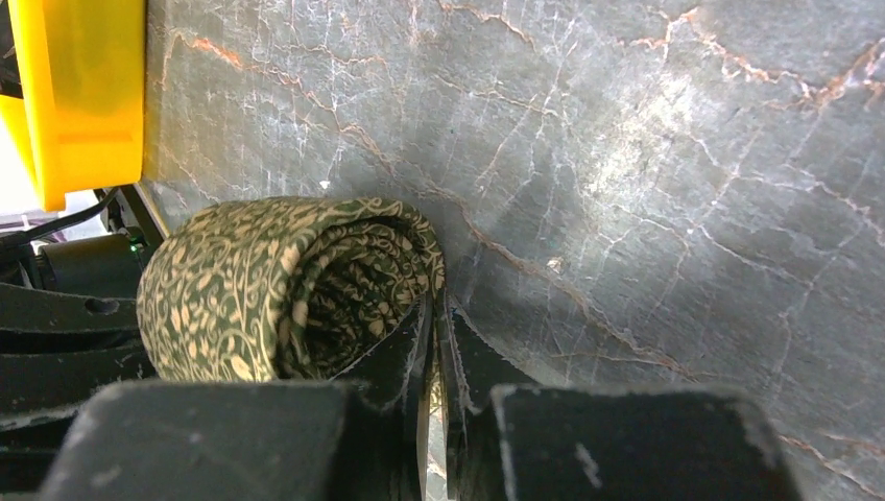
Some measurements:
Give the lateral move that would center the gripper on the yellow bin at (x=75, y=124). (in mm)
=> 227 millimetres to the left
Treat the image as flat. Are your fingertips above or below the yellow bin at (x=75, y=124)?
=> below
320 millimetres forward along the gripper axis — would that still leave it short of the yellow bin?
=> no
